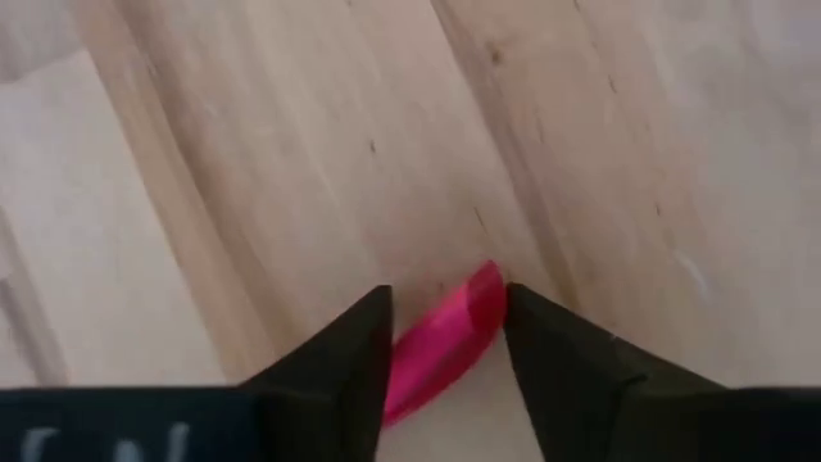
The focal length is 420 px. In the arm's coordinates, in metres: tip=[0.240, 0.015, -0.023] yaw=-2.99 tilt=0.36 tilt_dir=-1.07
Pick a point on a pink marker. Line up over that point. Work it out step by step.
Pink marker: at (441, 345)
Where the gripper would land: (452, 307)
Offset right in the image ≈ -0.002 m
Offset up in the image ≈ -0.007 m
Image right, in the arm's axes = (cos(yaw), sin(yaw)) = (cos(-2.99), sin(-2.99)) = (-0.989, -0.151)
Image up, in the arm's axes = (-sin(yaw), cos(yaw)) = (0.151, -0.989)
Move = offset right × image right + offset up × image up = -0.002 × (-0.989, -0.151) + (-0.007) × (0.151, -0.989) = (0.001, 0.007) m
New position = tip + move = (0.240, 0.015) + (0.001, 0.007) = (0.241, 0.022) m
Distance to move = √(0.001² + 0.007²) = 0.007 m
Lined up before the move (within 0.02 m)? 0.007 < 0.02, so yes
